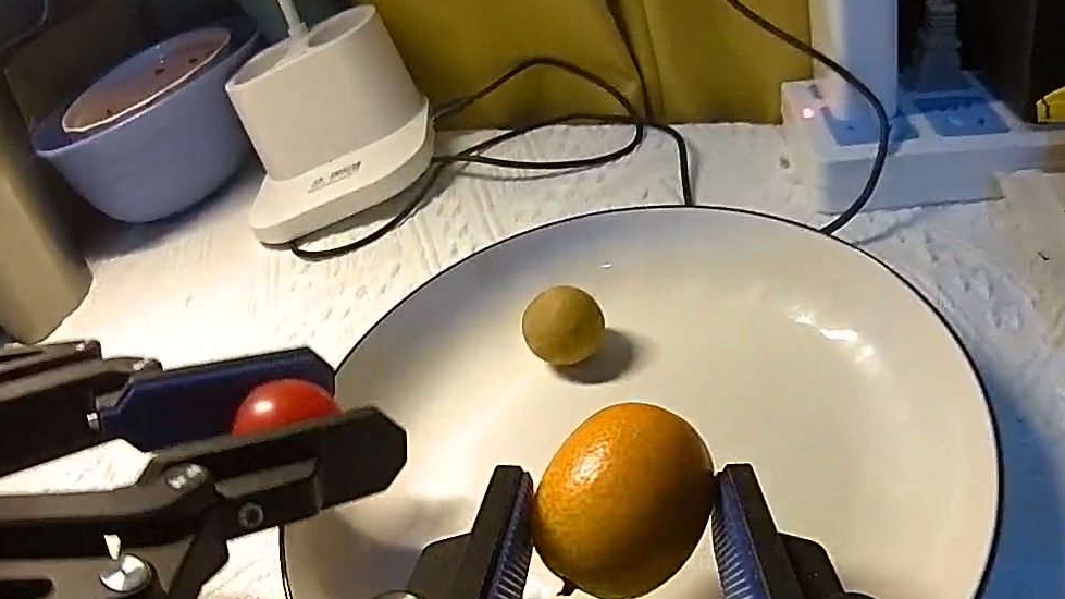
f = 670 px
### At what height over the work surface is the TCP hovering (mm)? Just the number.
38

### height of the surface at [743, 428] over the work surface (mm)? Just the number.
0

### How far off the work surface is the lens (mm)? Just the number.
151

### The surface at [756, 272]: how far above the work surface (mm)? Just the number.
18

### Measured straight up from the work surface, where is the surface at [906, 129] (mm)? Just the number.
26

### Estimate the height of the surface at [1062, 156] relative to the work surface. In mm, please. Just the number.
22

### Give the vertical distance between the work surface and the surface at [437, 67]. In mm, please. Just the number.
38

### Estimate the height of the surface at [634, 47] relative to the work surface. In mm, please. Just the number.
37

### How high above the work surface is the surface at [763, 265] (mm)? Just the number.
20

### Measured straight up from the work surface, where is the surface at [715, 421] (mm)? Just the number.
0

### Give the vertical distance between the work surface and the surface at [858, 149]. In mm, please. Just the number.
24

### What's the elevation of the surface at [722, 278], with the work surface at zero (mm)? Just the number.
16

